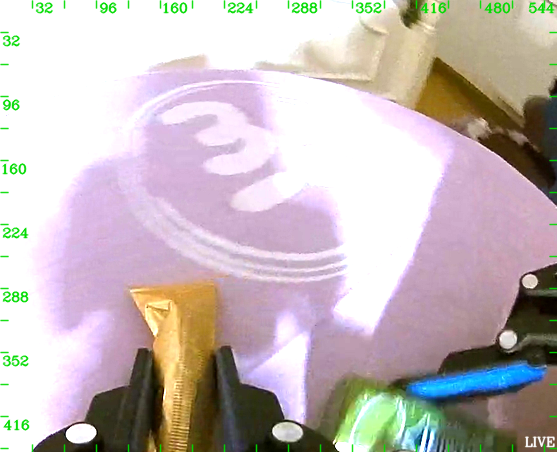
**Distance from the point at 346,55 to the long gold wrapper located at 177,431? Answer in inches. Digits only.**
44.0

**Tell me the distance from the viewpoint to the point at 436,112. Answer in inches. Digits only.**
64.1

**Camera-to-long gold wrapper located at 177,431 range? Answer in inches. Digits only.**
3.5

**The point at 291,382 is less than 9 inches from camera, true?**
Yes.

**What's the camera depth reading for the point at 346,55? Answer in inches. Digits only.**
40.8

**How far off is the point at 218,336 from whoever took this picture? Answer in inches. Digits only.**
4.9

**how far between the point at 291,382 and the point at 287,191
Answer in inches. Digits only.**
3.7

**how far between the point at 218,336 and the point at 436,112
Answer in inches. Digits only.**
69.9

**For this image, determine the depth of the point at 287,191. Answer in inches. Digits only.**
7.3

